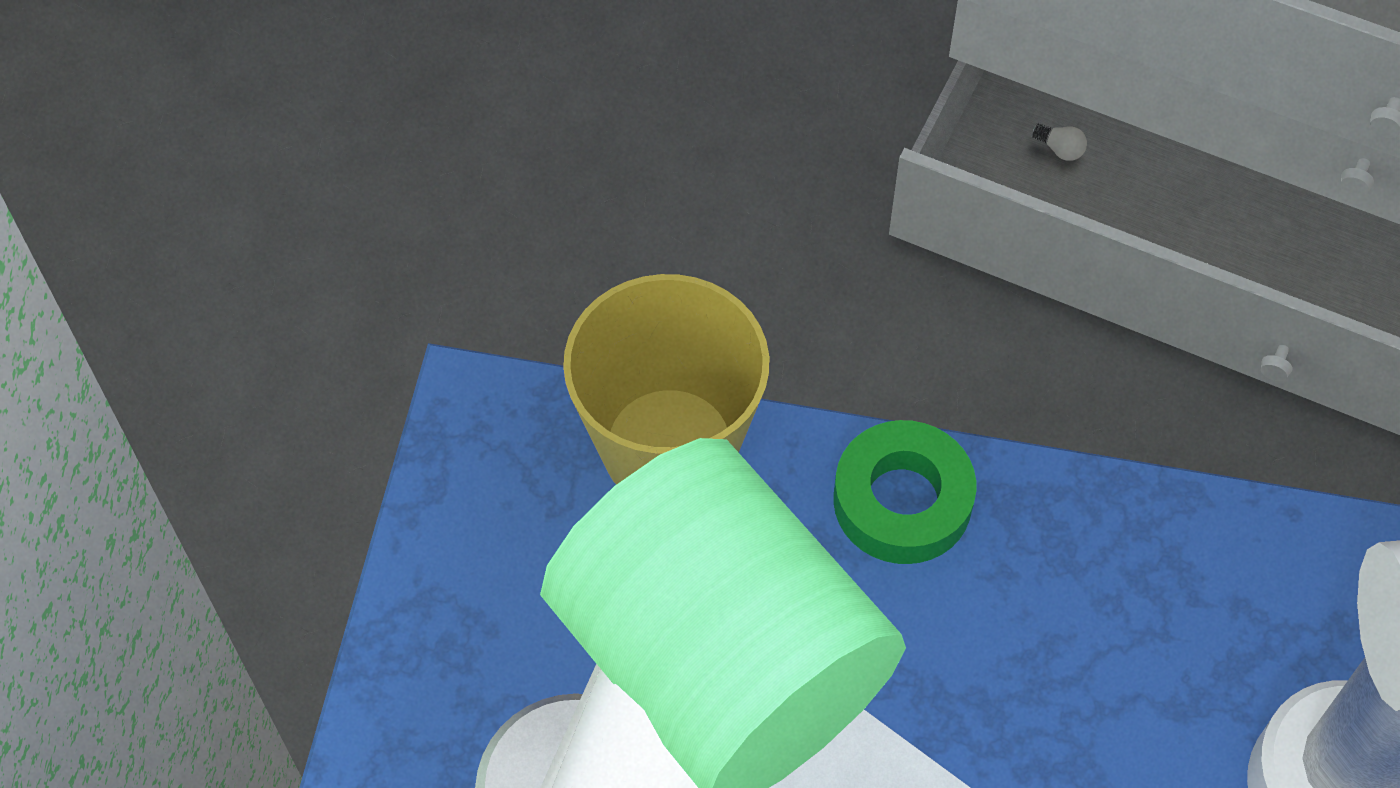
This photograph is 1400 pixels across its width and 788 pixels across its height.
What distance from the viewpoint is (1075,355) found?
200.2 cm

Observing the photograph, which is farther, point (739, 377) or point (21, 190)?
point (21, 190)

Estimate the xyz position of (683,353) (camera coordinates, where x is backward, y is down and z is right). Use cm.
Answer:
(-98.4, -1.9, -0.8)

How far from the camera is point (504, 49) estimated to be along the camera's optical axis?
217.4 centimetres

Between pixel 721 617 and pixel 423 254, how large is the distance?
5.225 ft

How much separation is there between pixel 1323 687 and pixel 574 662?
0.32 metres

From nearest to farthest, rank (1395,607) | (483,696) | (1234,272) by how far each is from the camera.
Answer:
(1395,607)
(483,696)
(1234,272)

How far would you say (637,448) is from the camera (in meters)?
0.91

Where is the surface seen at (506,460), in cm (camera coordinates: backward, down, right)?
(-99.3, 3.1, -8.9)

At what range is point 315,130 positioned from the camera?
2126 millimetres

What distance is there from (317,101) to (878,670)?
1.71 m

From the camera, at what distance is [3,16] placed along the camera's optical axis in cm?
219.5

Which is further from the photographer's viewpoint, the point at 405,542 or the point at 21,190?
the point at 21,190

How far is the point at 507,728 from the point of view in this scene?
81.5cm

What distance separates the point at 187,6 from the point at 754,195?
622 mm

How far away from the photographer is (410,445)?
39.26 inches

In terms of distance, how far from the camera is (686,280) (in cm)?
94.5

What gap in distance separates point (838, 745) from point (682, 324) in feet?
0.65

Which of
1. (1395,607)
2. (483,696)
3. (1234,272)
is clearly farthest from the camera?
(1234,272)

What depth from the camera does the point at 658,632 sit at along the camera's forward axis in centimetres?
50.3

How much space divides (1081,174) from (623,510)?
1.64 m

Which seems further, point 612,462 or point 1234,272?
point 1234,272

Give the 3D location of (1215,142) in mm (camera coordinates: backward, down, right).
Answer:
(-1910, -223, 458)
